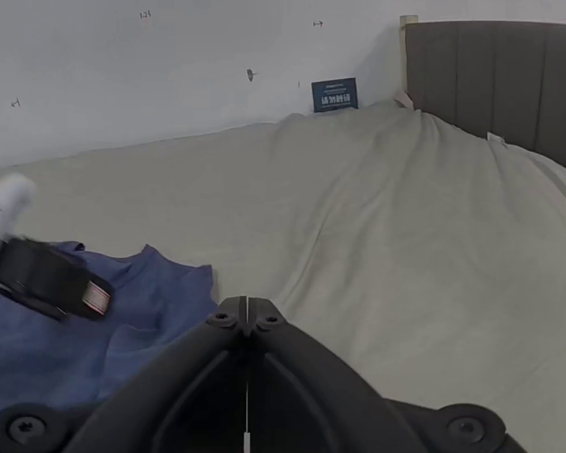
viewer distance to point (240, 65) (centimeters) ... 101.3
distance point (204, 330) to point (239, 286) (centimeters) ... 31.9
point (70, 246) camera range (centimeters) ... 48.7
